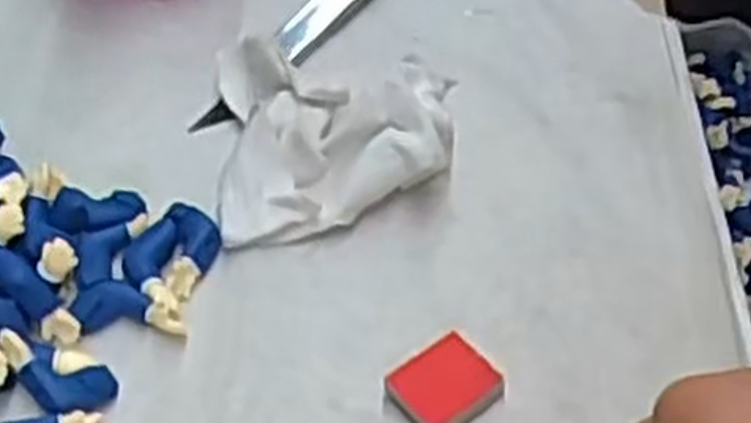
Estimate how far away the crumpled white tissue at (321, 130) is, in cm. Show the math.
Endpoints: (231, 147), (453, 145)
Real size ≈ 5.8 cm
Size in the image = √((453 - 231)² + (147 - 145)²) = 222 px
Focal length ≈ 1220 px
Depth = focal length · real size / size in the image = 1220 · 5.8 / 222 = 31.9 cm
